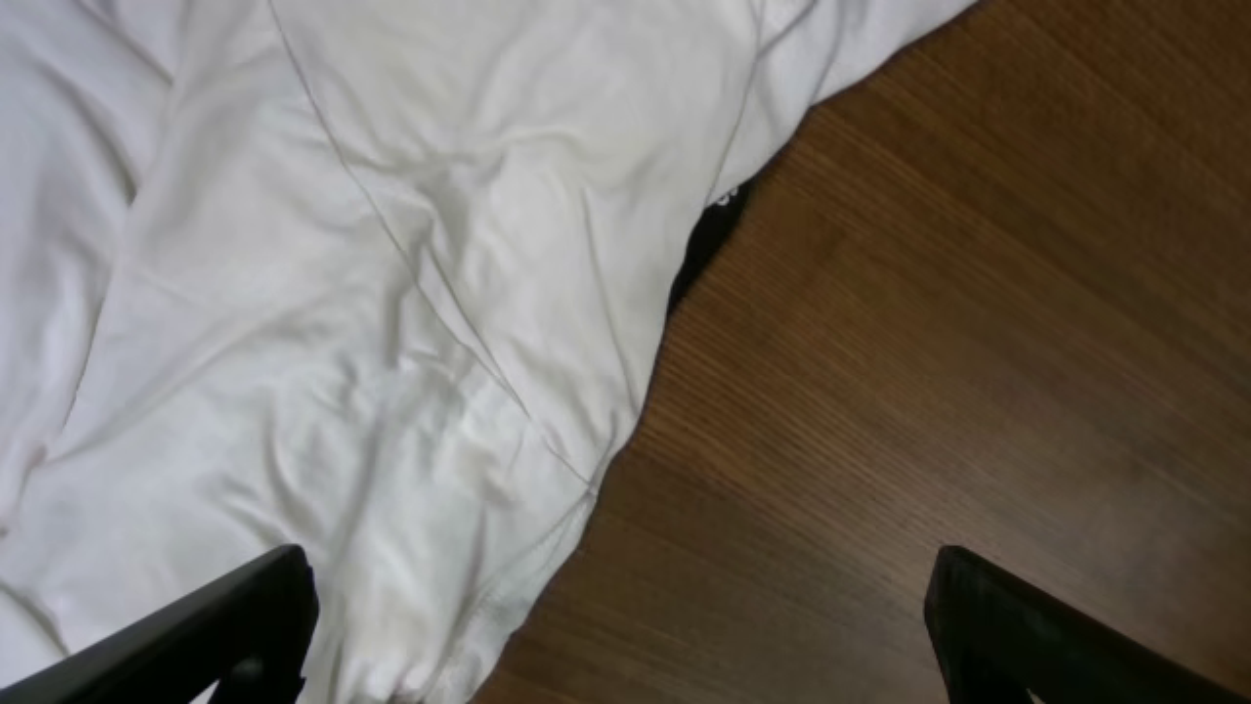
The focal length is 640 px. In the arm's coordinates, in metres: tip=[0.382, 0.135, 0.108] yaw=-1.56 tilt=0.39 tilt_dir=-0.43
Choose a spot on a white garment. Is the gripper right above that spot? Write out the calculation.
White garment: at (354, 202)
Going straight down, the gripper lands at: (564, 426)
Offset right in the image: about -0.056 m
Offset up in the image: about 0.065 m
Image right, in the arm's axes = (cos(yaw), sin(yaw)) = (cos(-1.56), sin(-1.56)) = (0.011, -1.000)
Image up, in the arm's axes = (-sin(yaw), cos(yaw)) = (1.000, 0.011)
Move = offset right * image right + offset up * image up = -0.056 * (0.011, -1.000) + 0.065 * (1.000, 0.011) = (0.064, 0.057) m
Target = tip + move = (0.382, 0.135) + (0.064, 0.057) = (0.446, 0.192) m
Length of the move = sqrt(0.064^2 + 0.057^2) = 0.086 m
Lined up (within 0.02 m)? 0.086 >= 0.02, so no
